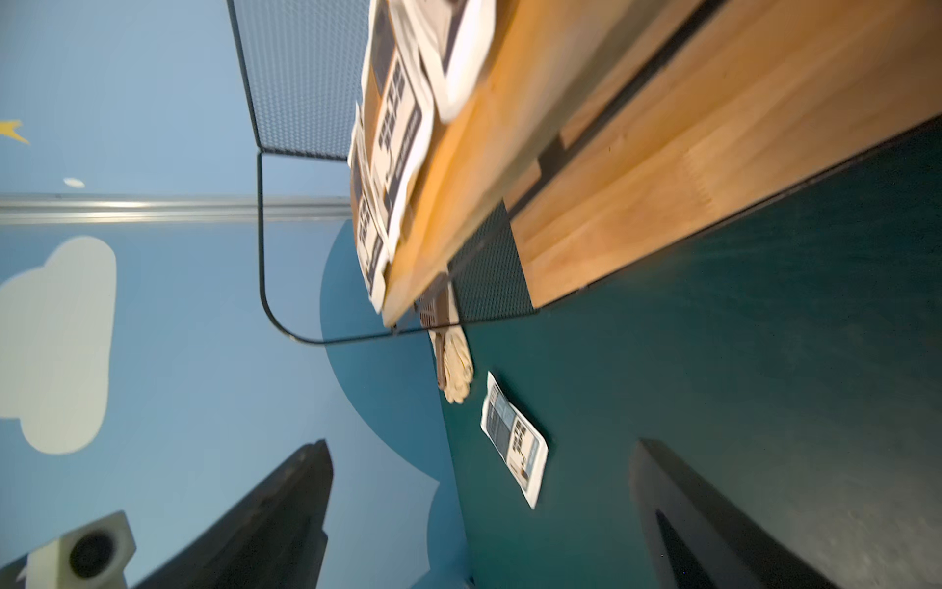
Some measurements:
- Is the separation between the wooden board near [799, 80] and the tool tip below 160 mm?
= no
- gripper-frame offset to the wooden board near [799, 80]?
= right: 145 mm, up: 97 mm and forward: 112 mm
